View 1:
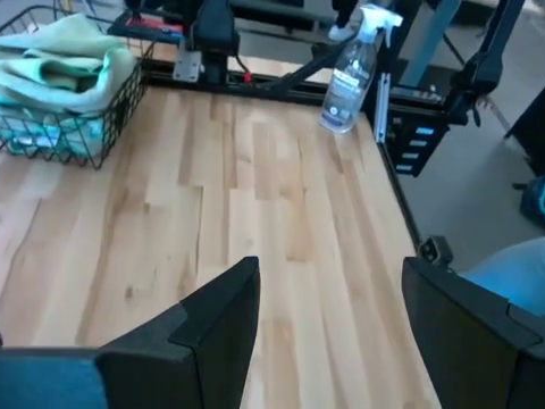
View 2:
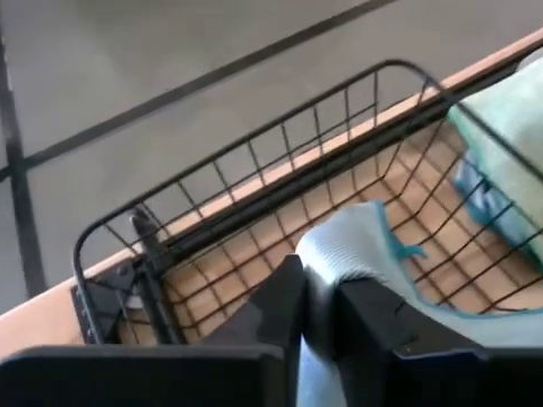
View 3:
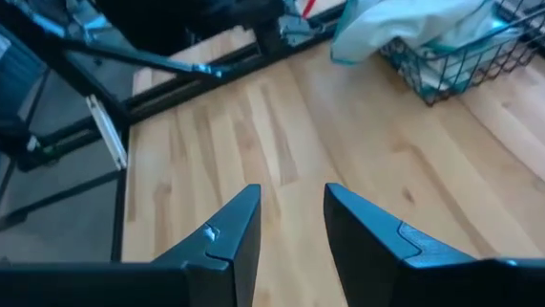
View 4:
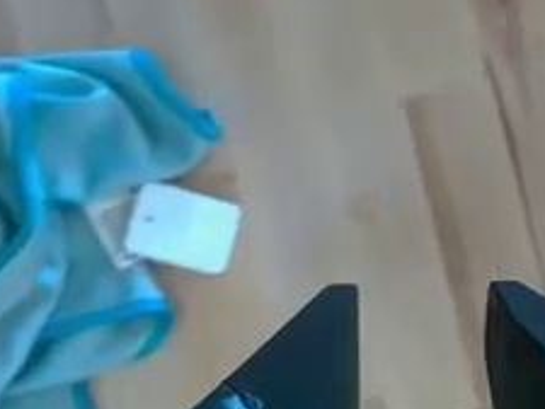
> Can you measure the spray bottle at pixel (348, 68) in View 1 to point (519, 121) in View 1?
101.1 inches
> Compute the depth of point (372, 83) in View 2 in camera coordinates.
59.3 inches
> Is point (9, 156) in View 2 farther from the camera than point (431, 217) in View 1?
no
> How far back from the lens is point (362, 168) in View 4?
15.0 inches
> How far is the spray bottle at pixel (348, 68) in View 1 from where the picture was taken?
28.3 inches
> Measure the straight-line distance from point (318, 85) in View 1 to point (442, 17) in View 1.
80.5 inches
